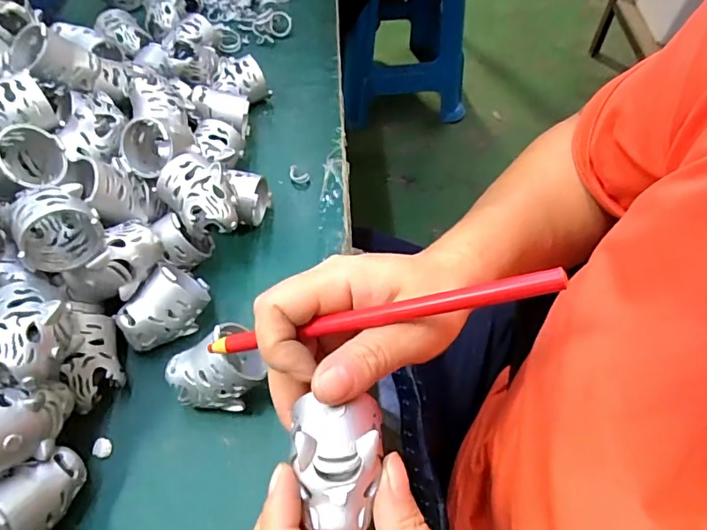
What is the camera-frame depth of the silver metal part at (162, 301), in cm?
31.1
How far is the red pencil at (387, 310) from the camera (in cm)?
21.7
